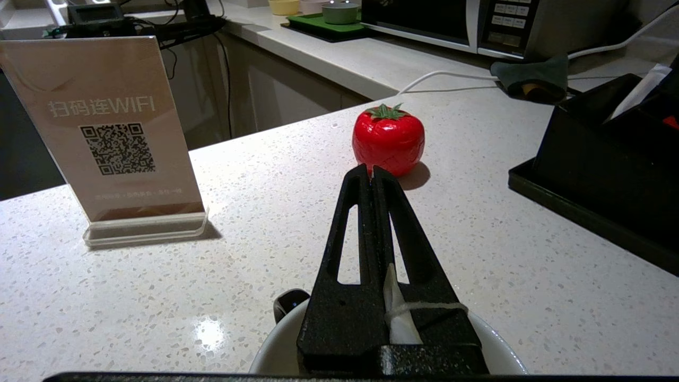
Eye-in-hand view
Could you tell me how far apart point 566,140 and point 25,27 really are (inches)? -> About 59.5 inches, straight-line.
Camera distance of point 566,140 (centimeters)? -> About 29.4 centimeters from the camera.
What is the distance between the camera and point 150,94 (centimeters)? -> That's 24.6 centimeters.
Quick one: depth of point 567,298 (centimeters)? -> The depth is 24.4 centimeters.
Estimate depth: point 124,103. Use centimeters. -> Its depth is about 24.7 centimeters.
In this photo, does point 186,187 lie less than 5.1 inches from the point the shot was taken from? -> nope
